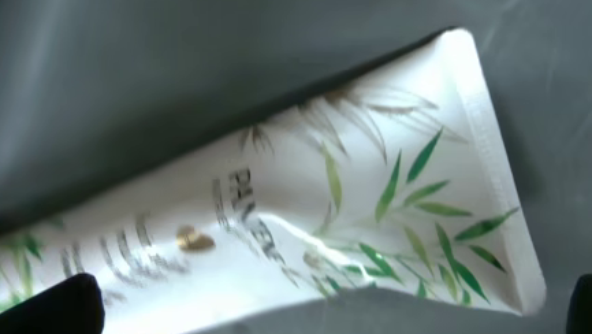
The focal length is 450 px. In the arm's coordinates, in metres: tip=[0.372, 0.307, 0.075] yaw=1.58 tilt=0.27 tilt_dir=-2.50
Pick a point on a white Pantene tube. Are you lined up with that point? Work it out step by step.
White Pantene tube: at (350, 196)
Spot straight below the gripper: (335, 255)
Gap right in the picture ≈ 0.003 m
Gap up in the picture ≈ 0.015 m
Picture right, in the arm's axes = (cos(yaw), sin(yaw)) = (cos(1.58), sin(1.58)) = (-0.009, 1.000)
Picture up, in the arm's axes = (-sin(yaw), cos(yaw)) = (-1.000, -0.009)
Move = gap right × picture right + gap up × picture up = 0.003 × (-0.009, 1.000) + 0.015 × (-1.000, -0.009) = (-0.015, 0.003) m
Target = tip + move = (0.372, 0.307) + (-0.015, 0.003) = (0.357, 0.310) m
Length of the move = √((-0.015)² + 0.003²) = 0.015 m
Lined up (within 0.02 m)? 0.015 < 0.02, so yes
